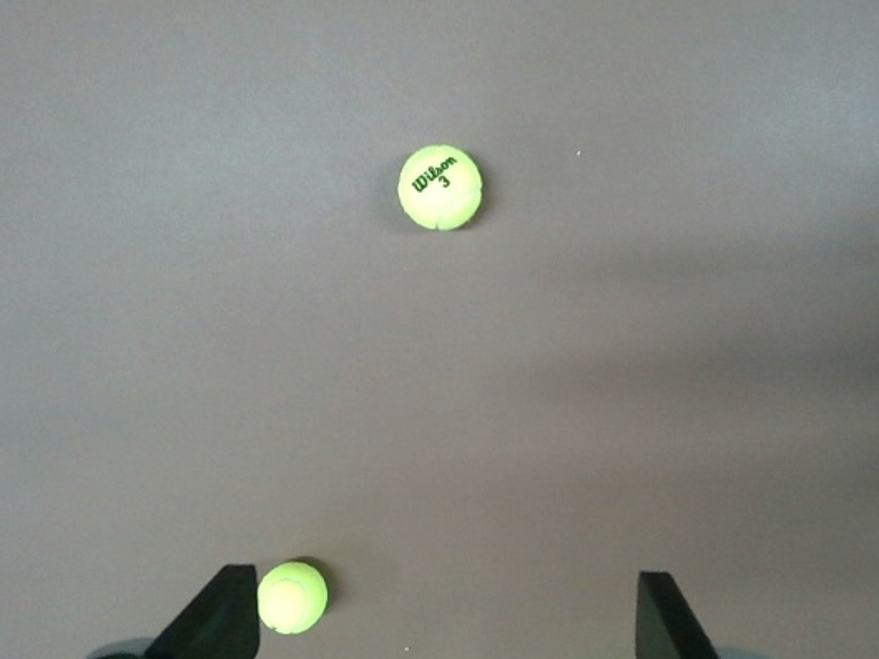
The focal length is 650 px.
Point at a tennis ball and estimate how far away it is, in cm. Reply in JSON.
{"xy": [441, 183], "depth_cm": 50.8}
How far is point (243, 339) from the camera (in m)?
0.60
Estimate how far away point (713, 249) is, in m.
0.58
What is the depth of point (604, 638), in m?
0.68
